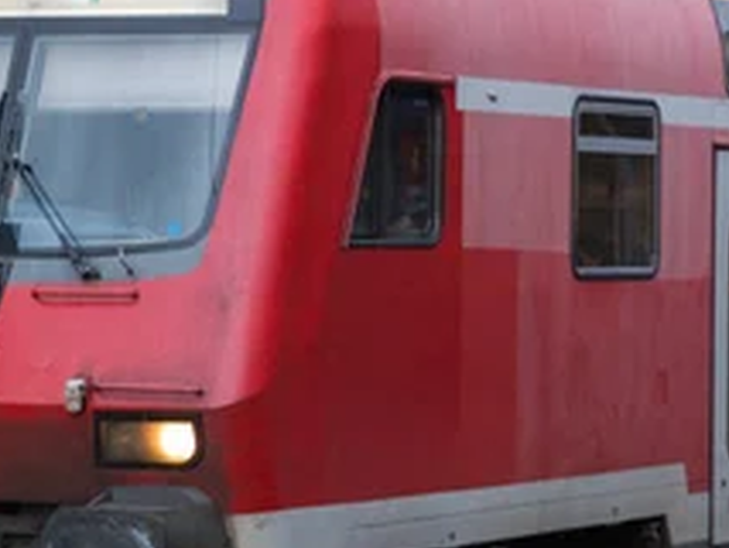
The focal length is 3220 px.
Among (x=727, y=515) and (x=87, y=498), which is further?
(x=727, y=515)

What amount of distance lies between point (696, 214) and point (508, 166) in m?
1.68

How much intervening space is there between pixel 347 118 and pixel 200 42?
0.61 m

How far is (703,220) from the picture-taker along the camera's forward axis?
13.9m

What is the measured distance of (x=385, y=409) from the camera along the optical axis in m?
11.8

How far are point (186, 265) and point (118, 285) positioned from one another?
0.28 meters

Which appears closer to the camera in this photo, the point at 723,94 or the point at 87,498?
the point at 87,498

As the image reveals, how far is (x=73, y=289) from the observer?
1146cm

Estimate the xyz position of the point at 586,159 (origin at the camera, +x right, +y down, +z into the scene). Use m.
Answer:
(0.90, -0.47, 13.09)

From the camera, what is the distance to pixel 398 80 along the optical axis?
11.8 meters

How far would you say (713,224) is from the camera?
46.1ft

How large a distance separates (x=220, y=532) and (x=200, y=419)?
1.30ft

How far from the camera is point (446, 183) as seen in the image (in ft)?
39.7

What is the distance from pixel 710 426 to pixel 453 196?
2418 mm

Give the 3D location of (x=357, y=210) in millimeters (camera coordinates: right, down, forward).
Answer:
(-24, -227, 11604)

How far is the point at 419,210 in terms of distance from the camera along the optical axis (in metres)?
12.0

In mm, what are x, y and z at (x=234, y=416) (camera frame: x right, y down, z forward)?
(-446, 488, 11080)

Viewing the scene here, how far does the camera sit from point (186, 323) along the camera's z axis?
442 inches

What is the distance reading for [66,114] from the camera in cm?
1176

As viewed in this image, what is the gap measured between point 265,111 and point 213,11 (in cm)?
52
